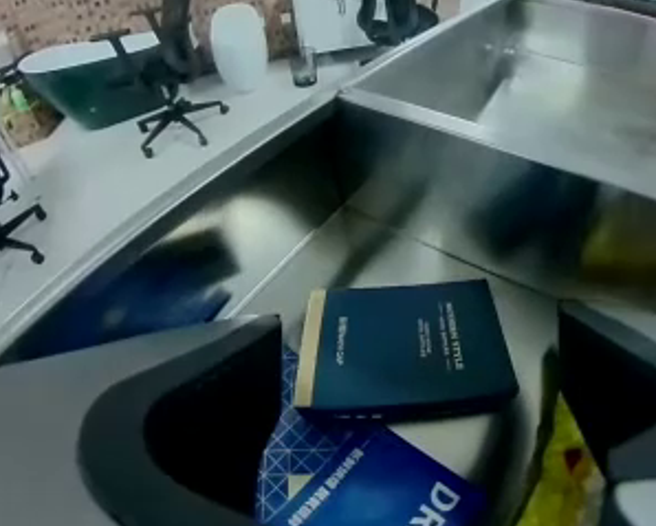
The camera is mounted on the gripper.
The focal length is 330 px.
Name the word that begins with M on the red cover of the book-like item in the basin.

The cover is dark teal, not red; the word is "MODERN".

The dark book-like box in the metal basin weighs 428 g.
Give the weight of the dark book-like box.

428 g

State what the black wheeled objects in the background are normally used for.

Sitting on

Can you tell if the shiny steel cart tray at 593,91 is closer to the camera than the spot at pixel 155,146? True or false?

true

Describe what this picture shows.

A gripper reaches into a shiny metal basin holding a dark book-like box, a blue printed package and something yellow, with office chairs and a dark green tub in the background.

